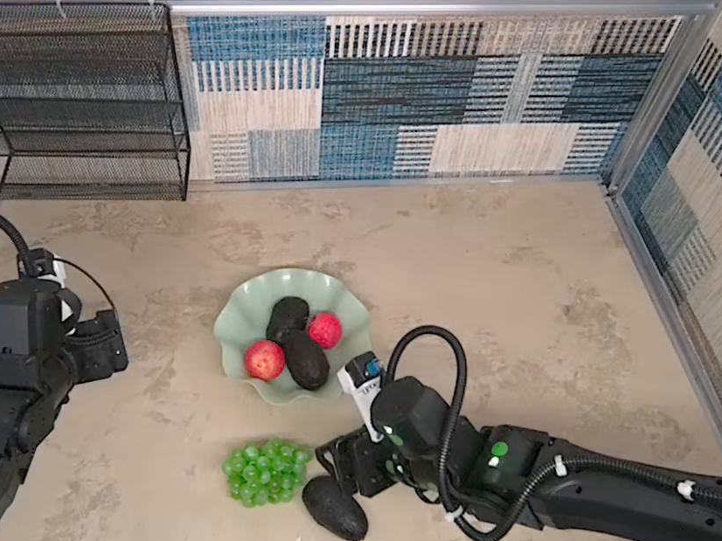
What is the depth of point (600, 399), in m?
0.955
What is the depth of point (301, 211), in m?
1.199
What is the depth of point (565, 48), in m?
1.066
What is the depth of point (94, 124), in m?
1.164
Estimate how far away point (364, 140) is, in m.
1.215
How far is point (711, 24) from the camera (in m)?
0.992
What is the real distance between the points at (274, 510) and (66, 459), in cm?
29.5
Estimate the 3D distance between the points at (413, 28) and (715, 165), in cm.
50.0
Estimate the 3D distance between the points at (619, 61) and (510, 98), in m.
0.175
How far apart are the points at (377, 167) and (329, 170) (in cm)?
8.9
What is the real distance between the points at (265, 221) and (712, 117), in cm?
72.3
